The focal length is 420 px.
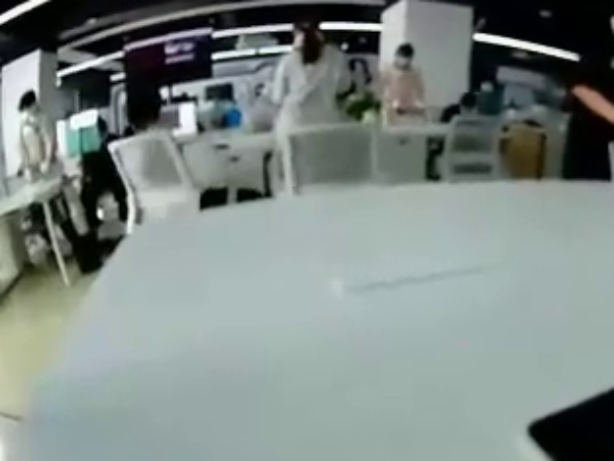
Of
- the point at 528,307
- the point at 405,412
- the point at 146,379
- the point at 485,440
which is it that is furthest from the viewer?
the point at 528,307

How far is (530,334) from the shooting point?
1.413 feet

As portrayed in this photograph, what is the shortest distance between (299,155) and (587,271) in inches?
57.93

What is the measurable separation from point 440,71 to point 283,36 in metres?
2.104

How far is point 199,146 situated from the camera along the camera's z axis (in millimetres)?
2890

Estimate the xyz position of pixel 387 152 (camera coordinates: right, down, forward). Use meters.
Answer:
(0.589, -0.611, 3.153)

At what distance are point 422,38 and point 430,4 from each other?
48.1cm

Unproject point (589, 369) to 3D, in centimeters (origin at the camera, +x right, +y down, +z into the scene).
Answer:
(29.6, 14.2, 34.9)

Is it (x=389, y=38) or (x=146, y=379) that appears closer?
(x=146, y=379)

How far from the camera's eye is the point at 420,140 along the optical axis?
3146 millimetres

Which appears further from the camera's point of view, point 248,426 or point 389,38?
point 389,38

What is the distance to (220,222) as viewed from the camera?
103.6cm

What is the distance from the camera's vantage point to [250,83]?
5.147 m

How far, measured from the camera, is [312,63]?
2431 mm

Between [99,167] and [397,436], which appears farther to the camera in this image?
[99,167]

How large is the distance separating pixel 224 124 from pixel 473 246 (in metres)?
4.578

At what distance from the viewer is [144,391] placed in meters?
0.429

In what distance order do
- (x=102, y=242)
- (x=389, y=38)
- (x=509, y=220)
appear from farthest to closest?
1. (x=389, y=38)
2. (x=102, y=242)
3. (x=509, y=220)

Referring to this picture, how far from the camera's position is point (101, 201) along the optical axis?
3.894m

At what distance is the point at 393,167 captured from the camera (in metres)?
3.182

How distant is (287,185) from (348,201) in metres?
0.933

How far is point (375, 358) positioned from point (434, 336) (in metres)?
0.079

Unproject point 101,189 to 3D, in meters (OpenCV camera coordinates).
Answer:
(-2.094, -0.505, 3.819)
